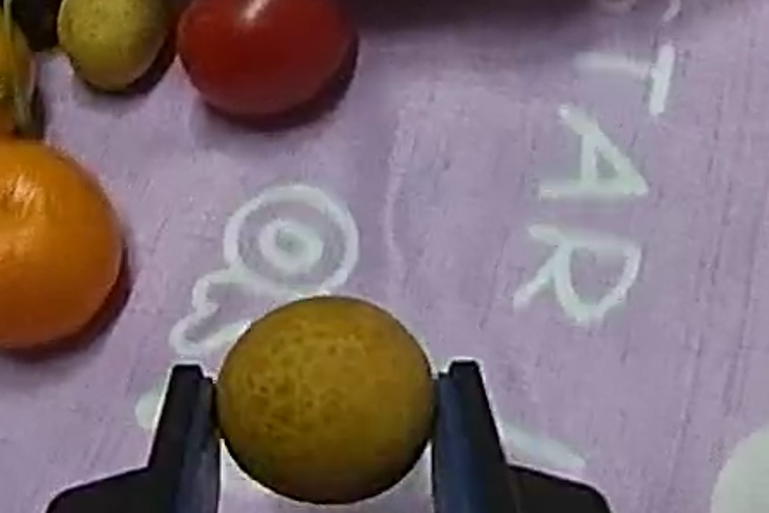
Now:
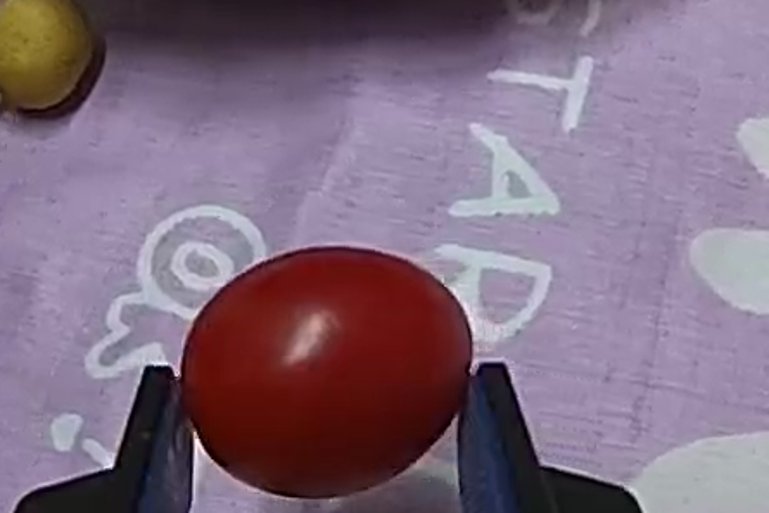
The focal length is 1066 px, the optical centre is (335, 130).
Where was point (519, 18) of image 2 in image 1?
[602, 4]
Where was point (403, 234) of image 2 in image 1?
[494, 214]
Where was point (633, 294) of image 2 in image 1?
[723, 275]
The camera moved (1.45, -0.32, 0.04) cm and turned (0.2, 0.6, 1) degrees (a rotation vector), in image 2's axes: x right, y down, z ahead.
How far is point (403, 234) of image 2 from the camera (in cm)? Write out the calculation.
Same point in image 1: (494, 214)
Lens distortion: small
Corrected for the turn = (494, 214) rotated by (-0.2, -0.6, -1) degrees = (484, 215)
Shift in x = 484 - 403 = 81 px
Pixels from centre = 484 - 335 = 149 px
Depth = (focal length * move right - pixels from centre * move ahead) / shift = (1066 * 1.45 - 149 * 0.04) / 81 = (1545.7 - 5.96) / 81 = 1539.74 / 81 = 19.0 cm
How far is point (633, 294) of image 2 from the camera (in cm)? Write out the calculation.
Same point in image 1: (723, 275)
Lens distortion: too large to triangulate
Depth ≈ 16.8 cm
